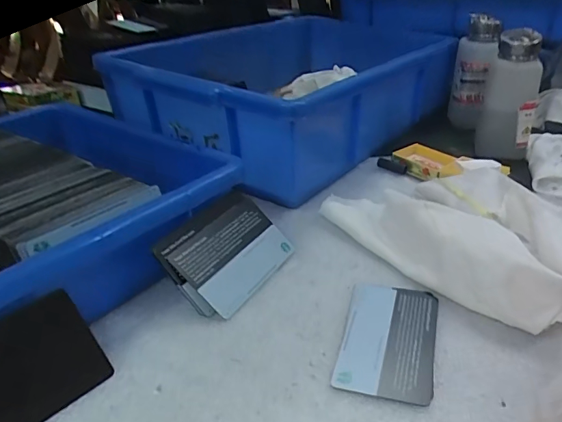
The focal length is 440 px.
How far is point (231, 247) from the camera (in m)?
0.295
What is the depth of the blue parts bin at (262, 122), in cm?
51.4
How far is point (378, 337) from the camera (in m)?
0.265
